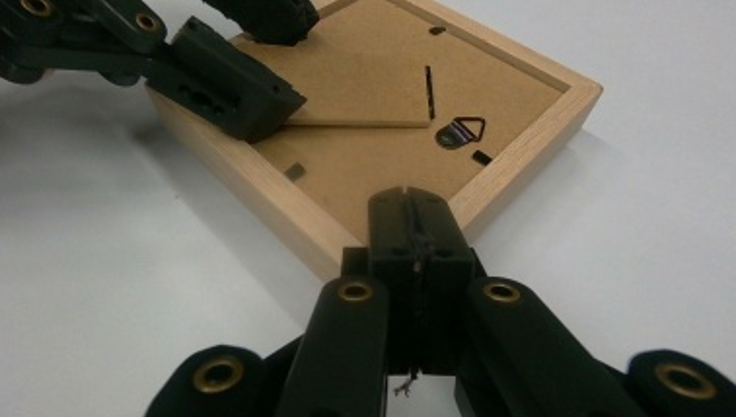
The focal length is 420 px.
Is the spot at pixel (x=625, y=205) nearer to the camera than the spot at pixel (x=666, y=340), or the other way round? spot at pixel (x=666, y=340)
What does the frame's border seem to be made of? Light-coloured wood
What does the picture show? Black robotic grippers are positioned over the back of a picture frame lying on a white surface.
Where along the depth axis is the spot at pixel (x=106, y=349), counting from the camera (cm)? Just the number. 12.6
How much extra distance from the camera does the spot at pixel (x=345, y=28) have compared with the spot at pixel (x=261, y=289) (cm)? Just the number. 4.1
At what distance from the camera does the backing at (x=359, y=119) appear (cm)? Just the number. 14.3
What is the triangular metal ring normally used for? Hanging something on a wall
